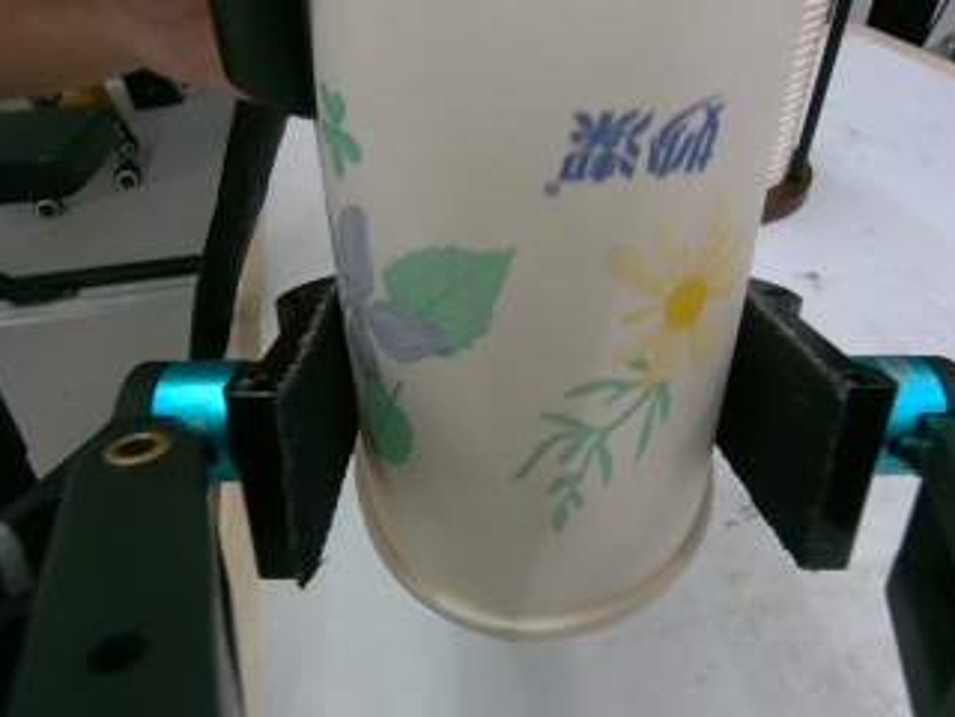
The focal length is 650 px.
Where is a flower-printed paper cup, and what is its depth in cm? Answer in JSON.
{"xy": [547, 129], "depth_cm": 6.4}
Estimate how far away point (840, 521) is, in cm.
8.6
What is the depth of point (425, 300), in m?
0.077
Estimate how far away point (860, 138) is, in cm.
41.1
